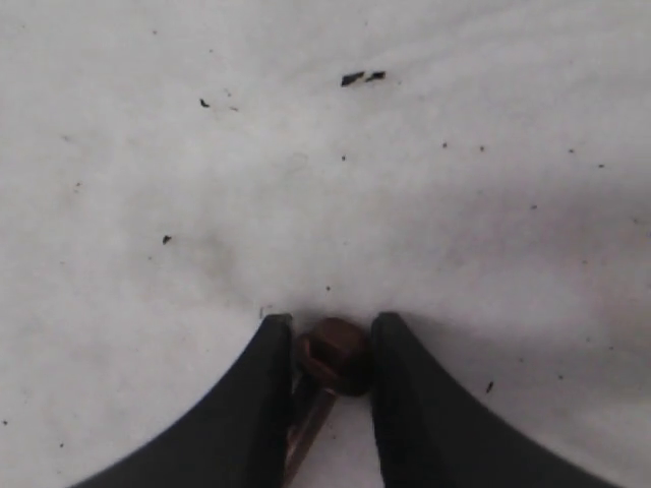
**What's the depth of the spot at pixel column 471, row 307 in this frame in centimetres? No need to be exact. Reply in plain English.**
Relative to the camera, the spot at pixel column 471, row 307 sits at a depth of 12cm.

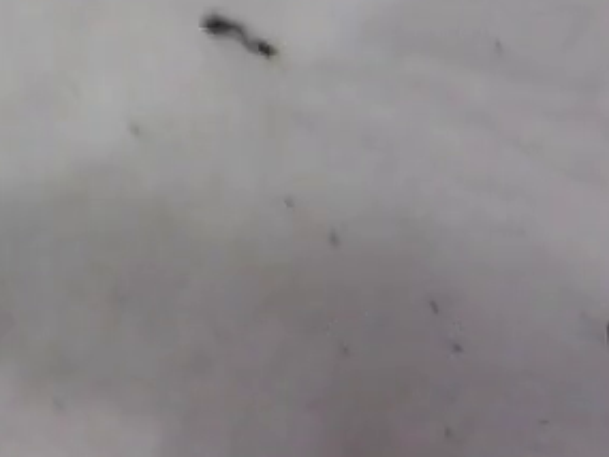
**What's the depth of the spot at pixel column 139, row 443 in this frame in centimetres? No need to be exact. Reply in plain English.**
Relative to the camera, the spot at pixel column 139, row 443 sits at a depth of 15cm.

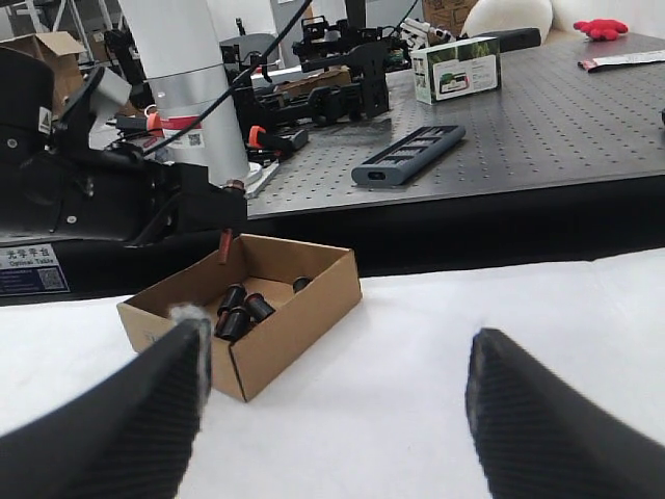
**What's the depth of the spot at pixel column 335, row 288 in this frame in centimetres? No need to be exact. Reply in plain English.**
Relative to the camera, the spot at pixel column 335, row 288 sits at a depth of 43cm.

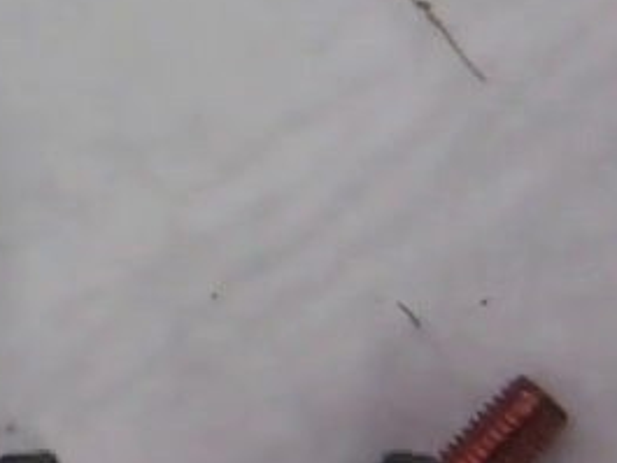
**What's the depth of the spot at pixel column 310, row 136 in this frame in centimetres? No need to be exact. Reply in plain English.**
Relative to the camera, the spot at pixel column 310, row 136 sits at a depth of 17cm.

